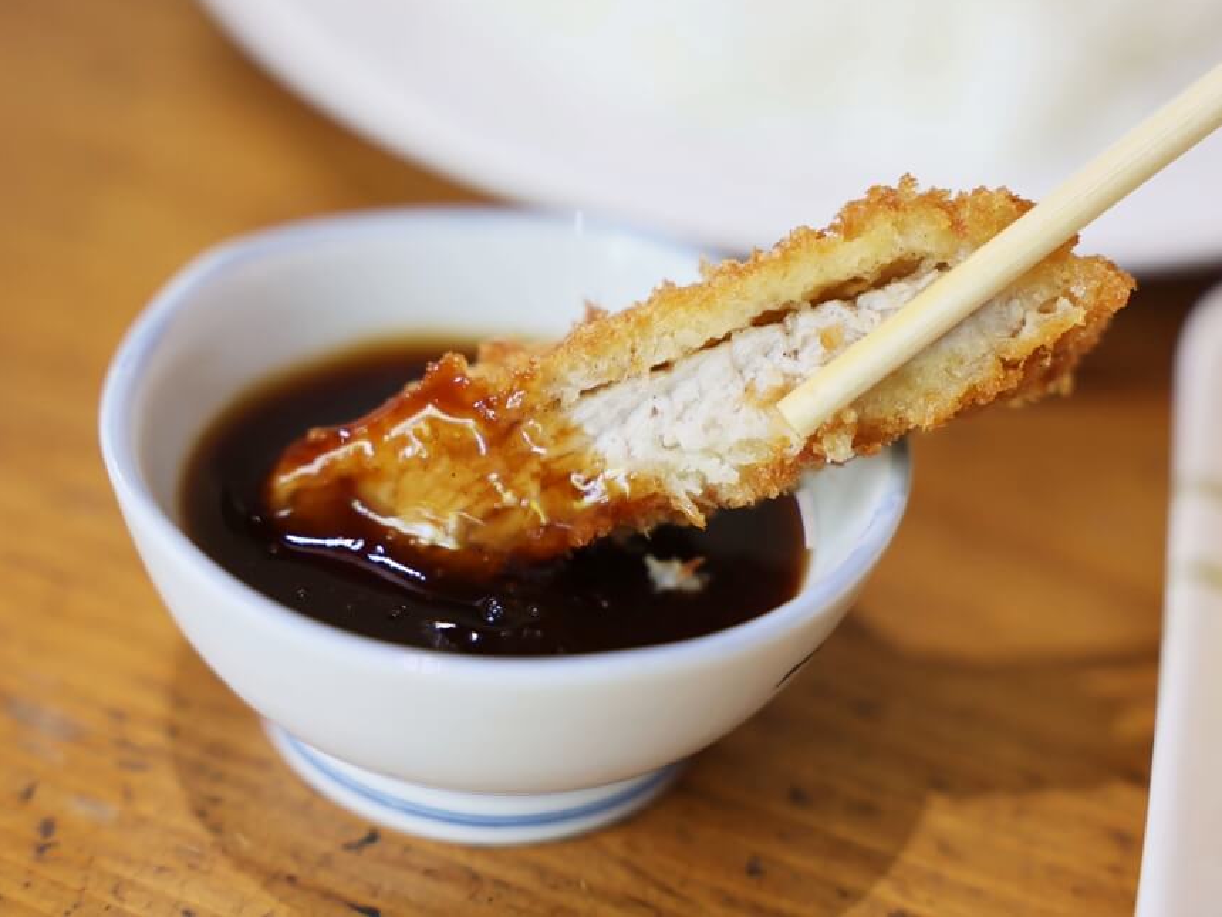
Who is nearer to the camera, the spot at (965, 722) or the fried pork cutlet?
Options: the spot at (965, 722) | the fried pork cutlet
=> the fried pork cutlet
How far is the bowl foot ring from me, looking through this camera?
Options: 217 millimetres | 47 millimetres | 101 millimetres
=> 217 millimetres
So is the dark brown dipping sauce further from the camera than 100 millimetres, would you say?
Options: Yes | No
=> Yes
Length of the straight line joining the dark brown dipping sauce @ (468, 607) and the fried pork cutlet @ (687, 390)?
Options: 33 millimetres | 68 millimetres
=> 33 millimetres
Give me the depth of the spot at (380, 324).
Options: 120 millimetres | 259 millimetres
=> 259 millimetres
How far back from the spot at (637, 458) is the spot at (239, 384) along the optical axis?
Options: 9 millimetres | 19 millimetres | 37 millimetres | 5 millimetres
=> 37 millimetres
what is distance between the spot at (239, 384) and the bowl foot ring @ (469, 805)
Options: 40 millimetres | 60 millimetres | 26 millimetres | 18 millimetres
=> 60 millimetres
